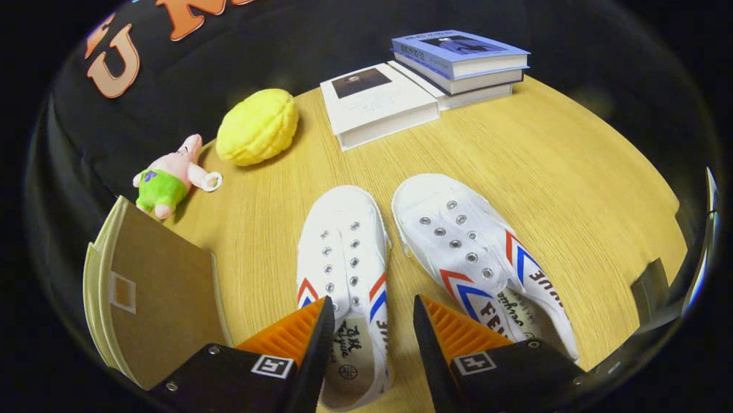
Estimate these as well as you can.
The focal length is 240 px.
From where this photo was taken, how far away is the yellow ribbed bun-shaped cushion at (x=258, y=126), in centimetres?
32.4 cm

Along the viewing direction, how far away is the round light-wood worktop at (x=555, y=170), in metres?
0.218 m

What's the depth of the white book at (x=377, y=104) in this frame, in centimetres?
34.2 cm

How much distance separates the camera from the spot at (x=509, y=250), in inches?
6.0 in

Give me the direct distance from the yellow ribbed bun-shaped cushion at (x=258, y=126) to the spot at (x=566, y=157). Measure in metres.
0.442 m

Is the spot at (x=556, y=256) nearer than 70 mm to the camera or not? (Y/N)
N

